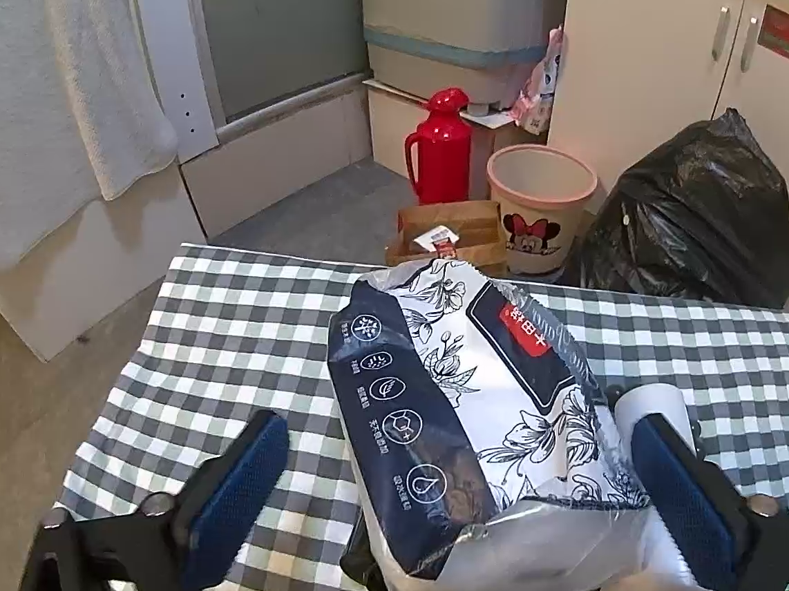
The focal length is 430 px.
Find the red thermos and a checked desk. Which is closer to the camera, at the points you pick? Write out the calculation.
Red thermos: at (441, 147), depth ≈ 85.2 cm
Checked desk: at (234, 320), depth ≈ 21.0 cm
Depths: 21.0 < 85.2
Answer: checked desk
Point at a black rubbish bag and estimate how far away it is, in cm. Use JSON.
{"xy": [690, 223], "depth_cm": 63.7}
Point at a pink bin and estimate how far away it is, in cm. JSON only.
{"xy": [542, 209], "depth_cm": 81.6}
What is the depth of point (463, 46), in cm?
81.3
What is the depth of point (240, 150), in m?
0.976
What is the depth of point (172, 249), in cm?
93.6
